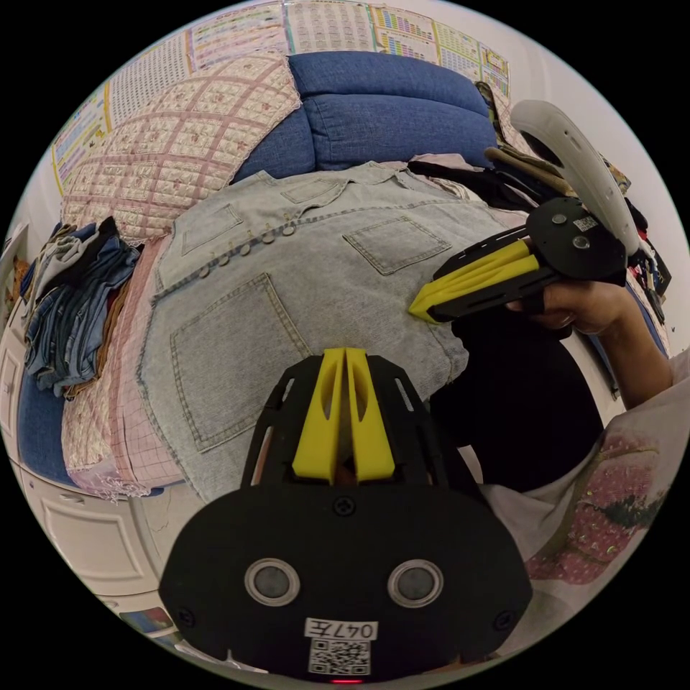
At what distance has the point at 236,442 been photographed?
0.246 m

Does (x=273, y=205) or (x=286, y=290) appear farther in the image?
(x=273, y=205)

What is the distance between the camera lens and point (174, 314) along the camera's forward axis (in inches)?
14.70

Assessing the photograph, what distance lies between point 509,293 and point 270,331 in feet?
1.185

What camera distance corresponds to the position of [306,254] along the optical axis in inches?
16.06

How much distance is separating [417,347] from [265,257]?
390mm

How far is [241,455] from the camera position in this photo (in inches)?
9.36

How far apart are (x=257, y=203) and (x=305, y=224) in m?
0.322

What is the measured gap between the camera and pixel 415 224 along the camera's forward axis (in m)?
0.447

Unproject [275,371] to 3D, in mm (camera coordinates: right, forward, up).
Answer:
(-111, 295, -30)

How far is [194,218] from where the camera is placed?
617 mm

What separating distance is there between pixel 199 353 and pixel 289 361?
18.3 centimetres

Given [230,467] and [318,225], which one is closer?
[230,467]

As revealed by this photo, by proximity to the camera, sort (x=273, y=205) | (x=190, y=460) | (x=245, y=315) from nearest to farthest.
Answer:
1. (x=190, y=460)
2. (x=245, y=315)
3. (x=273, y=205)

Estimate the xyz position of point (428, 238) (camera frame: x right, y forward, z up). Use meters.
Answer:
(0.187, 0.415, 0.267)

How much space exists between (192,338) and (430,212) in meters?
0.679

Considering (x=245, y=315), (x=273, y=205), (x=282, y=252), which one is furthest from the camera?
(x=273, y=205)

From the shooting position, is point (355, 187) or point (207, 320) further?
point (355, 187)

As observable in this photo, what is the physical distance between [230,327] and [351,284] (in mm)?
237

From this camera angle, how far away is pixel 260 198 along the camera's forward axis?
629 mm

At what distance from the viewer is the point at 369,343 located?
1.023 ft

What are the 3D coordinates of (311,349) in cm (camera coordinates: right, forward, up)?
(-5.8, 31.0, 0.4)

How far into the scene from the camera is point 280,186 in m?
0.681
